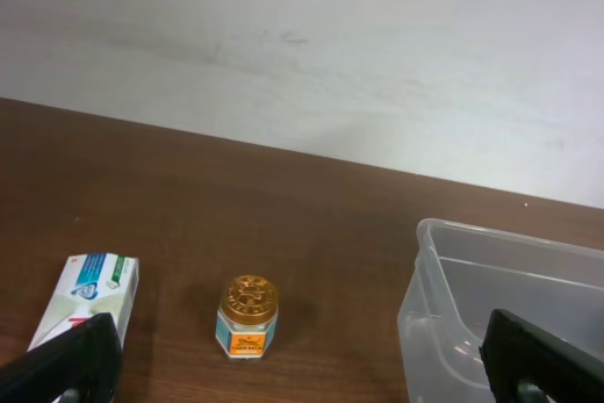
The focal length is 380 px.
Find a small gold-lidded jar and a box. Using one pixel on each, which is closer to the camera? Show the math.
Small gold-lidded jar: pixel (249, 307), depth ≈ 25.5 cm
Box: pixel (595, 295), depth ≈ 31.6 cm
Depths: 25.5 < 31.6
Answer: small gold-lidded jar
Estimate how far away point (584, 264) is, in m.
0.303
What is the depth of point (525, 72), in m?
0.553
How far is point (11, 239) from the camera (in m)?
0.338
